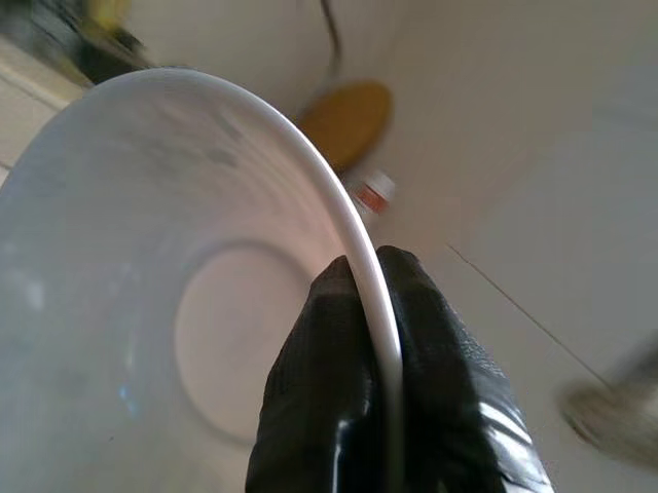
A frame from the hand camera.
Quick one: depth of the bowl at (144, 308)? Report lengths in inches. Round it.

6 inches

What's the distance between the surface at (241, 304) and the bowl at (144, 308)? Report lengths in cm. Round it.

3 centimetres

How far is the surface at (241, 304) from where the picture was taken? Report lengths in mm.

137 millimetres

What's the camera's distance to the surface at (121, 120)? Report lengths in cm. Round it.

10 centimetres

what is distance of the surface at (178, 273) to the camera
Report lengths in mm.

142 millimetres

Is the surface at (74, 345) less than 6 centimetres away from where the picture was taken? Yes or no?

no

